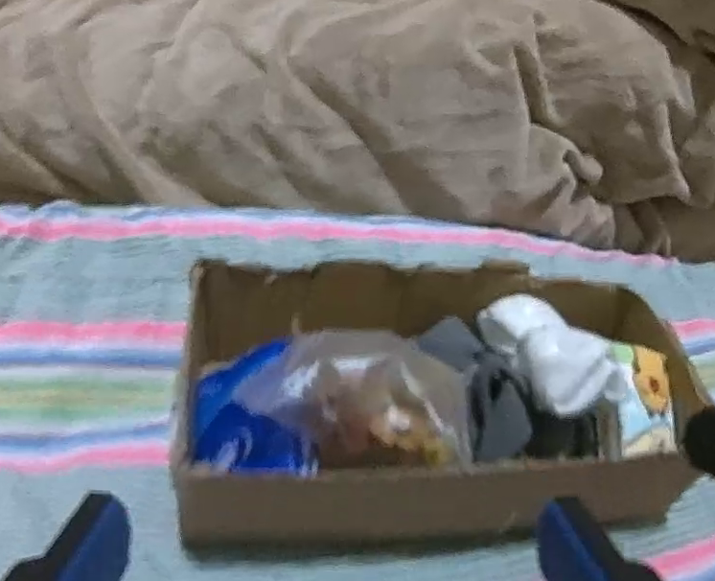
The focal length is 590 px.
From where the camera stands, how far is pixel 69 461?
25.7cm

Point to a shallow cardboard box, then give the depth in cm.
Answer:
[410, 497], 21.3 cm

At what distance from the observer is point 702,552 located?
267 mm

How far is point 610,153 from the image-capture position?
0.466 m

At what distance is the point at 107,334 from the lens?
314 mm

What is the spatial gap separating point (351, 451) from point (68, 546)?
139 mm

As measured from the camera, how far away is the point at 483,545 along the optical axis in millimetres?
249

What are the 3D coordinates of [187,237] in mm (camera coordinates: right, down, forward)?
(-109, -36, 367)

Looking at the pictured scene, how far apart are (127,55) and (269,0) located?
13.5cm

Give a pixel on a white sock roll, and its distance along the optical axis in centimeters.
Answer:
(553, 354), 25.5 centimeters

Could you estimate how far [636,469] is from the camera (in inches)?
9.07

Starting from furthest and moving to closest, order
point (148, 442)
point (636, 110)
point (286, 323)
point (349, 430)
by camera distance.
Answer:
point (636, 110) > point (286, 323) > point (148, 442) > point (349, 430)

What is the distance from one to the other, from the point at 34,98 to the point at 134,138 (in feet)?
0.304

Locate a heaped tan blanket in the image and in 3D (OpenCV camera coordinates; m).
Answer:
[333,76], at (-0.017, -0.159, 0.415)

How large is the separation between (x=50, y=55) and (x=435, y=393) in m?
0.400

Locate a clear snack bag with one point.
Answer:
(371,390)

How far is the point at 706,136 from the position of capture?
46.1cm

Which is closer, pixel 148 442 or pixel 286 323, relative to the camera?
pixel 148 442

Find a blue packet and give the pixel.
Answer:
(236,421)

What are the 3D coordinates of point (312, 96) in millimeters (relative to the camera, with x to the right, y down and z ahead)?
(-32, -145, 420)

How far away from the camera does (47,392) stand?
11.20 inches

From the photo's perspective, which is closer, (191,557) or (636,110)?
(191,557)
